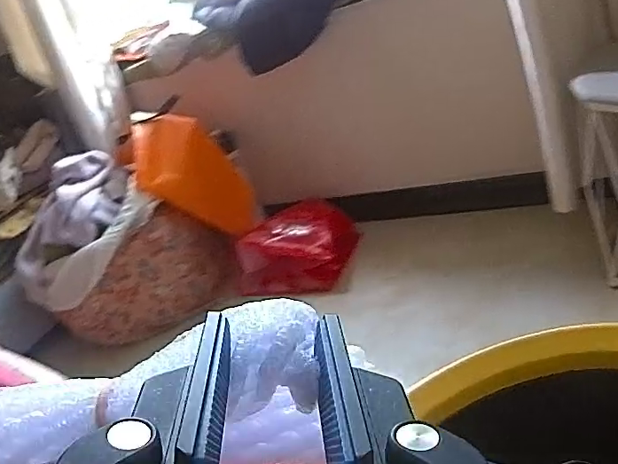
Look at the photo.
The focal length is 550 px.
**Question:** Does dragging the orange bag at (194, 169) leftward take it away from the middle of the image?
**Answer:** yes

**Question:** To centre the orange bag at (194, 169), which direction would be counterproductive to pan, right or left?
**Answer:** right

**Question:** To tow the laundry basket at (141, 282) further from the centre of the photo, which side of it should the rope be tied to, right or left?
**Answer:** left

